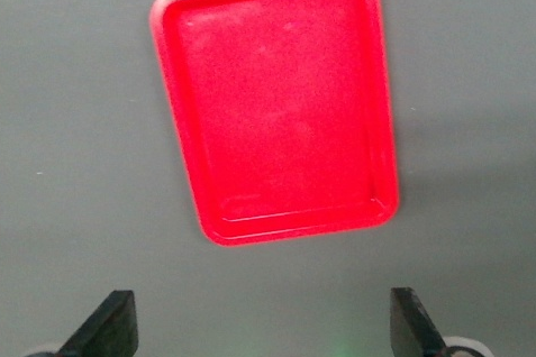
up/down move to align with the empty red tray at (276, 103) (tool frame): up by 3.6 in
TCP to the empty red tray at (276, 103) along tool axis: 16.0 in
